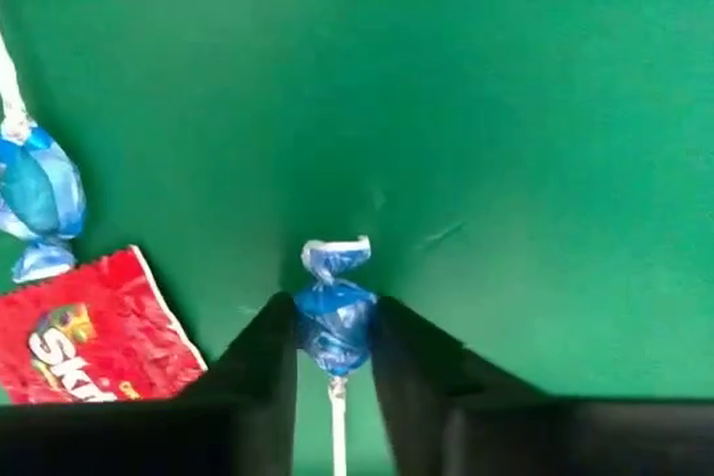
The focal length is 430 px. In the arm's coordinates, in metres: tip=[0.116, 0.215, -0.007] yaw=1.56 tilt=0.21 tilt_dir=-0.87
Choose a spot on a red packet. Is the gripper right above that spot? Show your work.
Red packet: pixel (77, 339)
Spot straight below the gripper: (340, 313)
Gap right in the image ≈ -0.072 m
Gap up in the image ≈ -0.013 m
Image right, in the arm's axes = (cos(yaw), sin(yaw)) = (cos(1.56), sin(1.56)) = (0.011, 1.000)
Image up, in the arm's axes = (-sin(yaw), cos(yaw)) = (-1.000, 0.011)
Move = gap right × image right + gap up × image up = -0.072 × (0.011, 1.000) + (-0.013) × (-1.000, 0.011) = (0.012, -0.072) m
New position = tip + move = (0.116, 0.215) + (0.012, -0.072) = (0.128, 0.143) m
Length of the move = √(0.012² + (-0.072)²) = 0.073 m
Lined up (within 0.02 m)? 0.073 ≥ 0.02, so no
